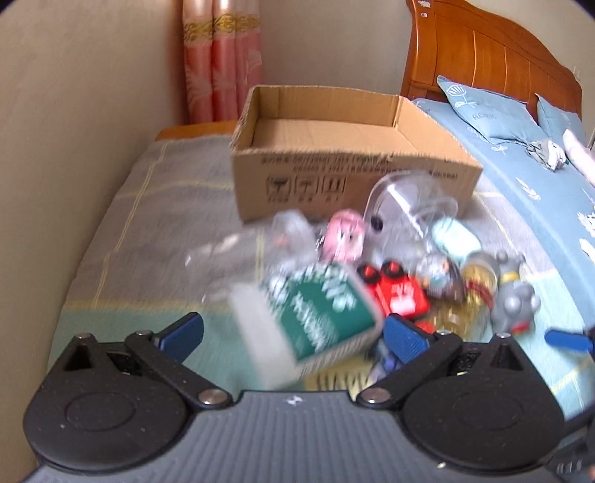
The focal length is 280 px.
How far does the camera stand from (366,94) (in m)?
0.395

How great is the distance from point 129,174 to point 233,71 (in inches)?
15.94

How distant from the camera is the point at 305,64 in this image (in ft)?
3.601

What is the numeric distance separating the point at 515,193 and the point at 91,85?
37.09 inches

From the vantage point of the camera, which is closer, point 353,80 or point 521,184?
point 521,184

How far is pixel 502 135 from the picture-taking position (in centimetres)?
83.7

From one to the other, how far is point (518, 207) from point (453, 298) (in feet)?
2.246

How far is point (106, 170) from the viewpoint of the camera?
0.936ft

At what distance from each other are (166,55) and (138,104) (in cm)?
19.8

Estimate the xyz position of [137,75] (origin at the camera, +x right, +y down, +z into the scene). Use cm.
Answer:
(-26.0, -29.1, 34.0)

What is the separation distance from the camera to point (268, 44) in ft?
3.297

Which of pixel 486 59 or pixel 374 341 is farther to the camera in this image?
pixel 486 59

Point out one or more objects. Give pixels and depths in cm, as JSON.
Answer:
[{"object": "green label", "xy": [308, 321], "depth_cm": 15.3}]

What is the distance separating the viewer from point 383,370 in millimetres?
152

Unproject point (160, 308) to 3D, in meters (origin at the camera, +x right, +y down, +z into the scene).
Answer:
(-0.104, 0.046, 0.197)

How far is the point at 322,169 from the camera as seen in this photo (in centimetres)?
22.7

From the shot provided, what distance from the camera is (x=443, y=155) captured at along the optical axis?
0.998 ft

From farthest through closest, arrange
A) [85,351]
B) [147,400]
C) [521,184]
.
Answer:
[521,184] > [85,351] > [147,400]
